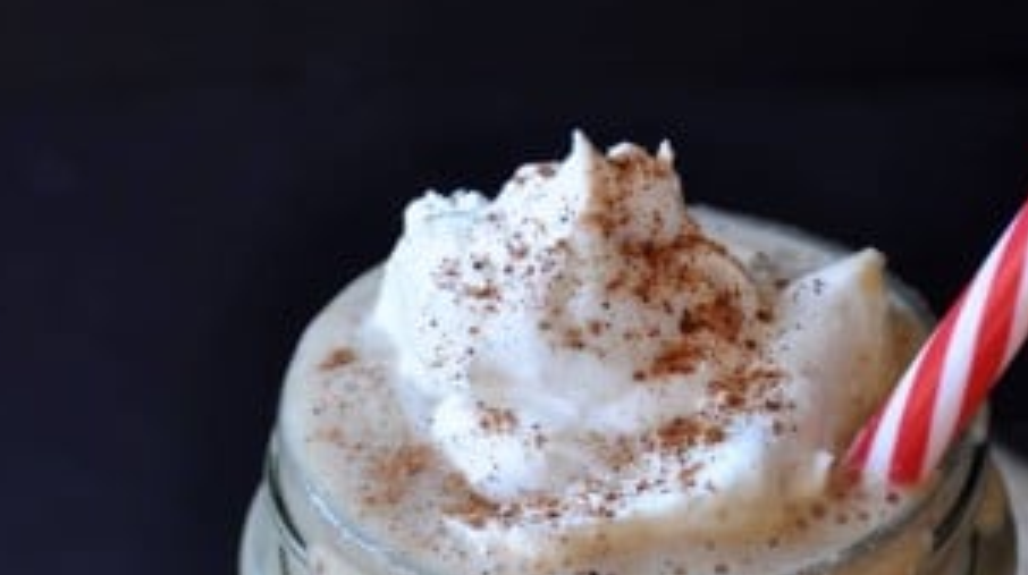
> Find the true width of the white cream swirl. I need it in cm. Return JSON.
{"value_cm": 5}
